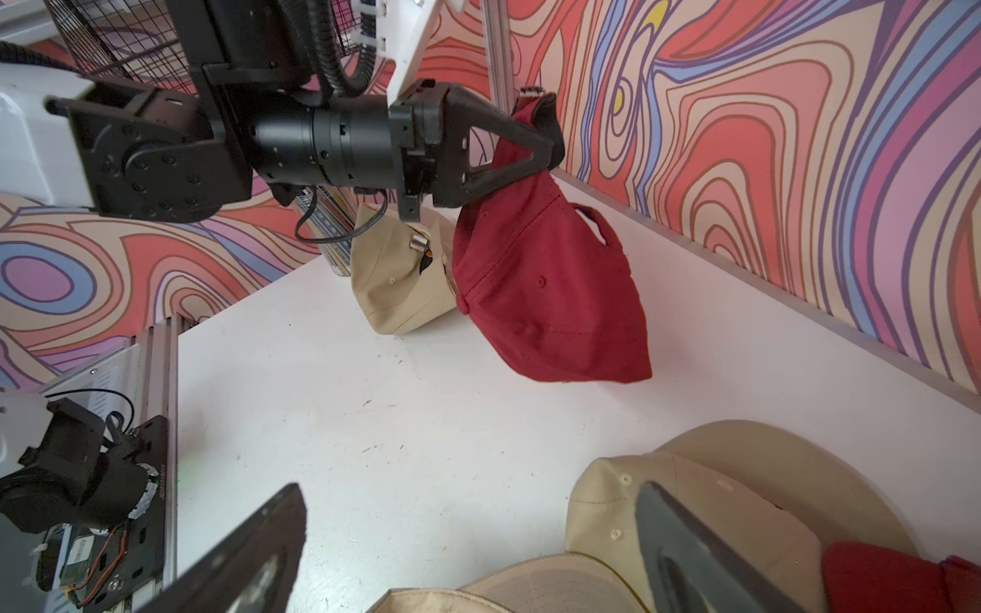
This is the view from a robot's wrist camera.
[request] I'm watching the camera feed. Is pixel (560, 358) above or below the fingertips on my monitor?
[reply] Above.
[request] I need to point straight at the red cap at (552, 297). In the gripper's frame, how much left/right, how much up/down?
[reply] Right 5.6 centimetres, down 2.0 centimetres.
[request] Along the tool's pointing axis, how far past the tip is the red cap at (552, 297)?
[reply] About 16.9 centimetres.
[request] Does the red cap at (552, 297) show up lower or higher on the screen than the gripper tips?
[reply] Higher.
